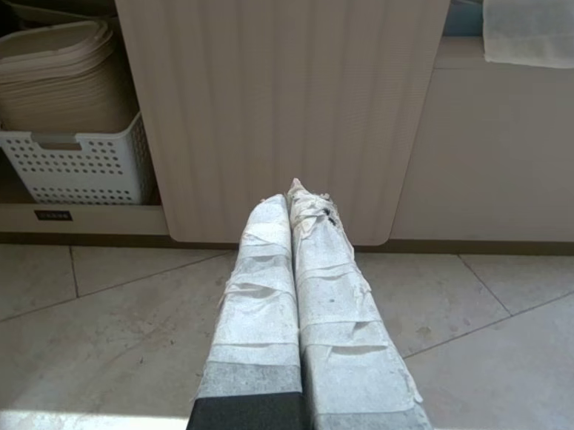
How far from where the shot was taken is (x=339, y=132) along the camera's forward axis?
0.732 metres

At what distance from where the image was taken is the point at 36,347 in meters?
0.796

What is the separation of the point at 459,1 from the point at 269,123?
1.018ft

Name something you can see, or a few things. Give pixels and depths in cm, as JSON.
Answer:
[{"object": "white perforated basket", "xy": [78, 168], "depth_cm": 83.2}]

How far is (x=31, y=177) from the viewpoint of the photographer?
0.852 metres

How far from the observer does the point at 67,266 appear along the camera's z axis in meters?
0.923

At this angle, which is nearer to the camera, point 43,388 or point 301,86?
point 301,86

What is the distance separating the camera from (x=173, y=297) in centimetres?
87.6

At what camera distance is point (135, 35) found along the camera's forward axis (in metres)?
0.622

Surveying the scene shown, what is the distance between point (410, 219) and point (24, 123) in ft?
2.269

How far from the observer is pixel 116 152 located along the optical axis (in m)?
0.800

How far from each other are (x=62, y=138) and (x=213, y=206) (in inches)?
10.99

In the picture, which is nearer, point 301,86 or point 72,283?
point 301,86

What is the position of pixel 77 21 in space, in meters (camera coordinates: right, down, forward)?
(-0.364, -0.337, 0.813)

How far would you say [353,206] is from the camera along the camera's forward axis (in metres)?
0.841

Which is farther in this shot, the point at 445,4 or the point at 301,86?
the point at 301,86

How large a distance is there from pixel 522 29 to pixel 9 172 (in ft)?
3.199

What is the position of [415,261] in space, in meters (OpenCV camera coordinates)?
(0.247, 0.091, 0.943)
